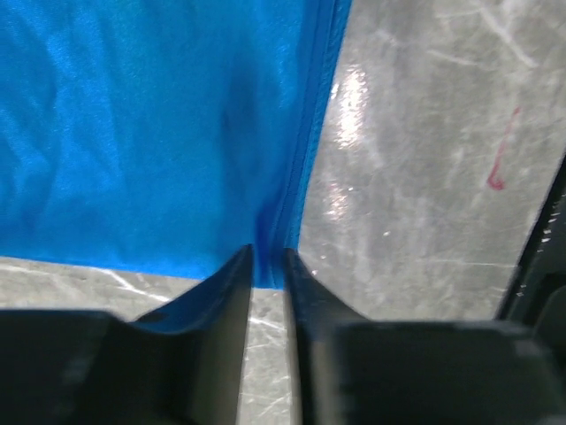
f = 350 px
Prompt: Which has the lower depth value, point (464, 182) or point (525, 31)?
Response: point (525, 31)

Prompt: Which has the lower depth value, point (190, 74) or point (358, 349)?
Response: point (358, 349)

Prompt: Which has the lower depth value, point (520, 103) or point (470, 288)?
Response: point (520, 103)

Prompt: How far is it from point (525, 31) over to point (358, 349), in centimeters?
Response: 17.0 centimeters

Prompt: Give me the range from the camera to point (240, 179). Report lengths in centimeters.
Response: 15.9 centimeters

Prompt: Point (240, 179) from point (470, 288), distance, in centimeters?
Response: 15.1 centimeters

